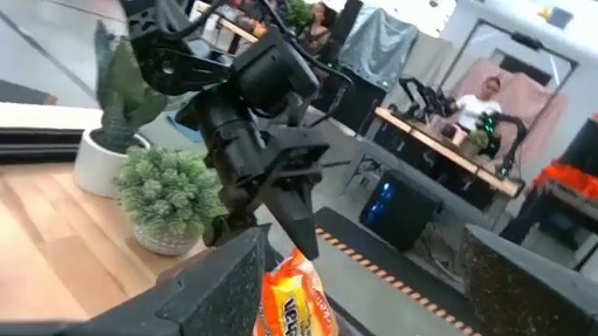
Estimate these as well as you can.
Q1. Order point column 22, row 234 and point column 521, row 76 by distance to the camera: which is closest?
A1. point column 22, row 234

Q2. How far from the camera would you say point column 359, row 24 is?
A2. 3.80 meters

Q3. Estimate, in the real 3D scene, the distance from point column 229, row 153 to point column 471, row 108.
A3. 3.32 meters

